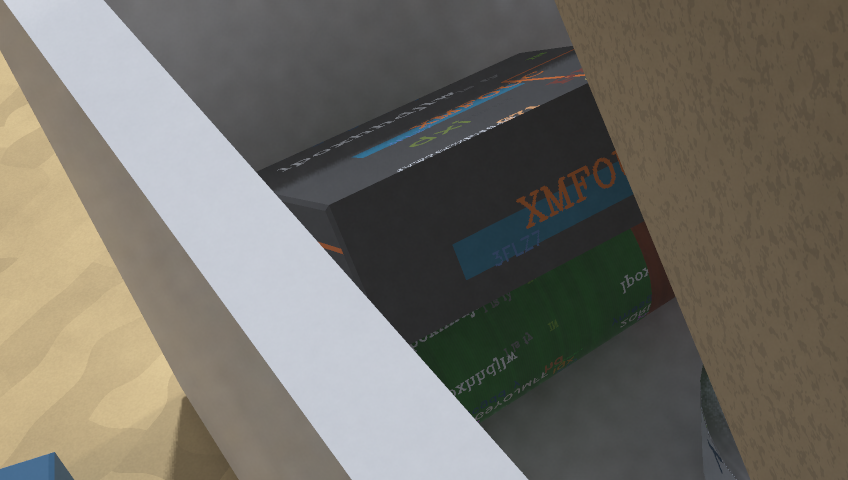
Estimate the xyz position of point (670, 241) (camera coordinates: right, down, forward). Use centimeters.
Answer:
(3.3, 0.0, 15.4)

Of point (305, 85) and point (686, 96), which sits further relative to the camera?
point (305, 85)

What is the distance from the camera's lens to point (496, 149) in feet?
0.669

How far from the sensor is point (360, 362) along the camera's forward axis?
0.103m

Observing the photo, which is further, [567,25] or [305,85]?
[305,85]

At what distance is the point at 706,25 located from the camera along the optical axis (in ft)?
0.402

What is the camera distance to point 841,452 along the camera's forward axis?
11.8cm

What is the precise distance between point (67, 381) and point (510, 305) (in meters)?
0.154

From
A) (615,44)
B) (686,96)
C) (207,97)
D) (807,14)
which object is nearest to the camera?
(807,14)

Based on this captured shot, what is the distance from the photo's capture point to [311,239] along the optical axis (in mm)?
116

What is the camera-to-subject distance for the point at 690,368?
0.303m

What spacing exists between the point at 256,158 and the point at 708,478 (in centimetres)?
13.6

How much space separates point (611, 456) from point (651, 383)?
0.025 m

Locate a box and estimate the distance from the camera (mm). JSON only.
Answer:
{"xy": [464, 190], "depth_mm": 202}

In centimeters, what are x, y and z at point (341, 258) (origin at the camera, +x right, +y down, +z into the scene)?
(-1.4, 0.3, 19.8)

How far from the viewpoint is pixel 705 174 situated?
13.5 cm

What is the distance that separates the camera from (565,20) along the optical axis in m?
0.175

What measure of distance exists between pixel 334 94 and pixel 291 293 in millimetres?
190
